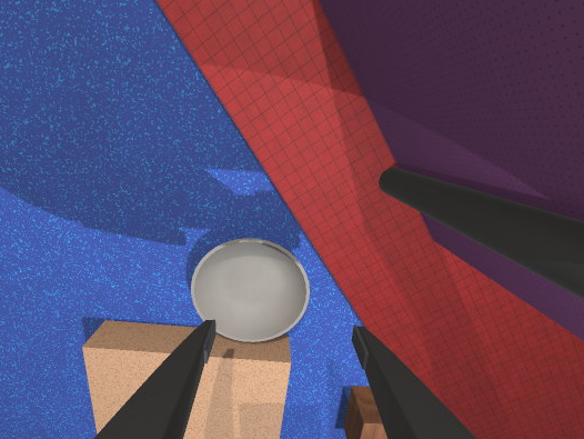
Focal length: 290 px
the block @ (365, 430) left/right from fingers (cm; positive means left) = -8.7
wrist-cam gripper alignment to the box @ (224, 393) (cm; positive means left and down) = +5.5, +12.1
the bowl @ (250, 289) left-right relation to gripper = left
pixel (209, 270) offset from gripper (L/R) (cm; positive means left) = +6.7
